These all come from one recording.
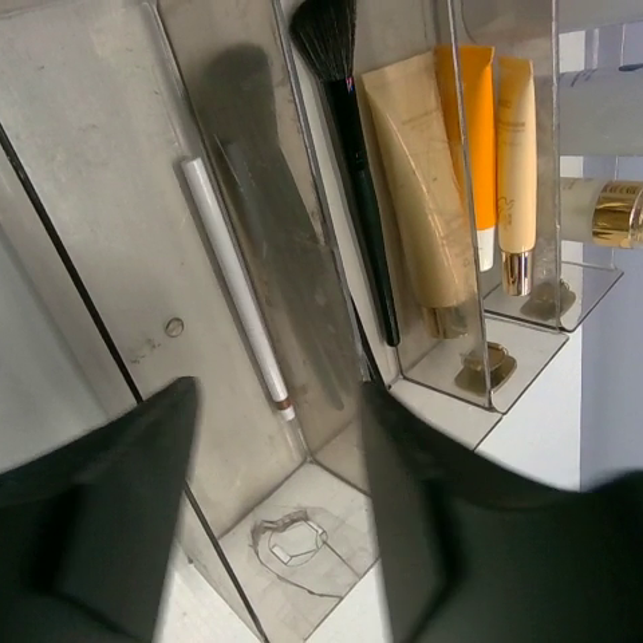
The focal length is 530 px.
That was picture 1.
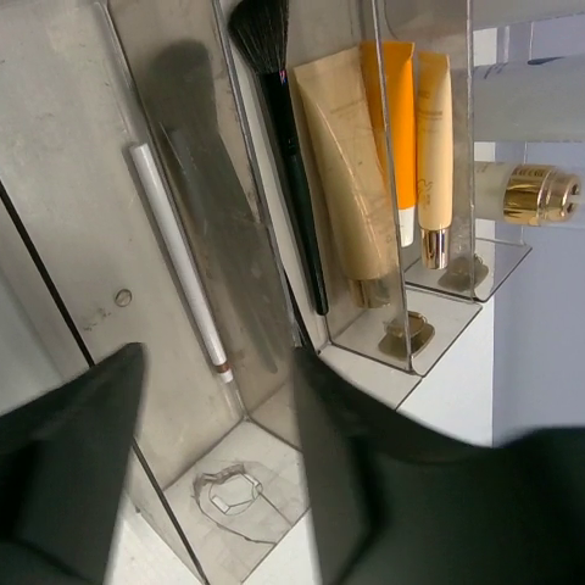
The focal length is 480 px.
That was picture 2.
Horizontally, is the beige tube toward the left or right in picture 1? Right.
